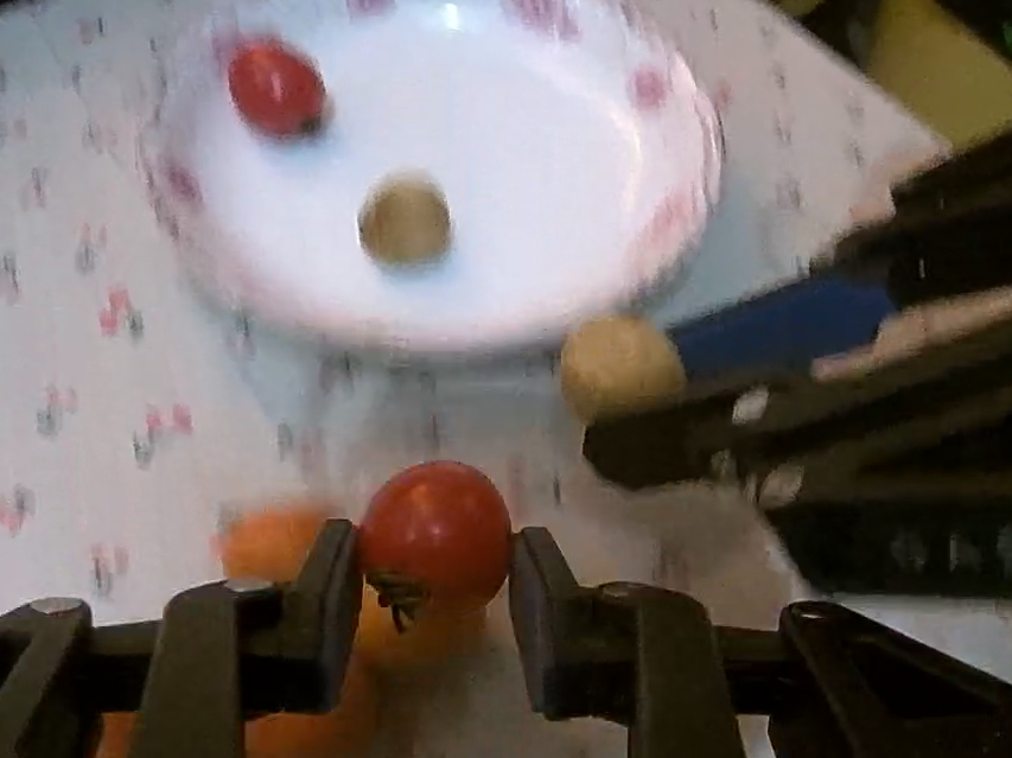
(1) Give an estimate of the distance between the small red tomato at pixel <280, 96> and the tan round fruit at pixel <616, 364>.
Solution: 15.2 centimetres
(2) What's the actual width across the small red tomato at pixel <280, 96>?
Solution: 2.9 centimetres
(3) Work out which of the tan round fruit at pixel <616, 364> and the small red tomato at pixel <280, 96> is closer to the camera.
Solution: The tan round fruit
